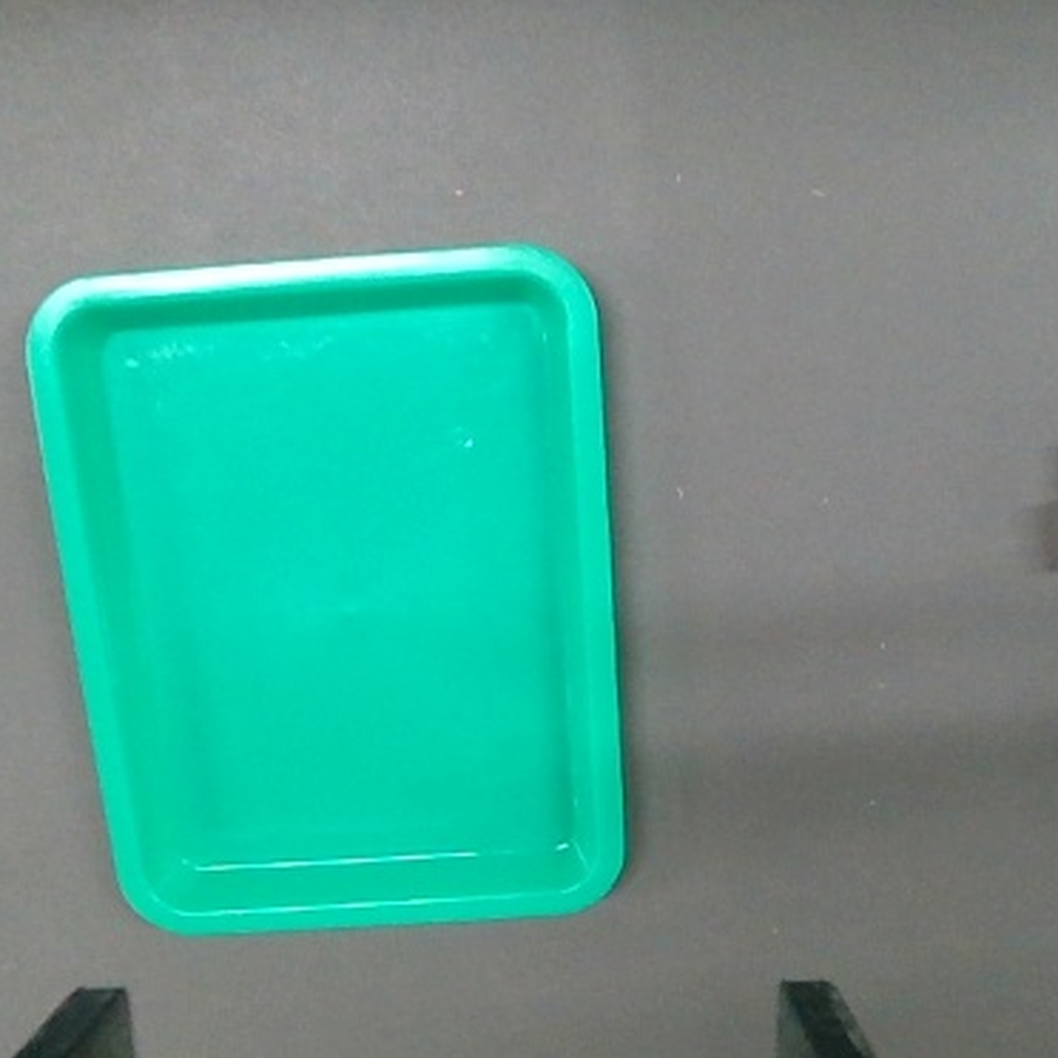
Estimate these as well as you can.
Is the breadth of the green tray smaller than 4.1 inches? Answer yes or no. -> no
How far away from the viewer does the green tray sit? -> 21.4 inches
